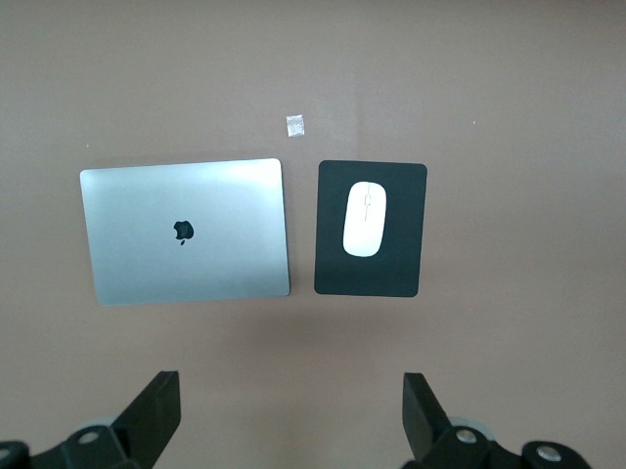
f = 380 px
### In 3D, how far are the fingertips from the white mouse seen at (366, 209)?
Looks like 0.434 m.

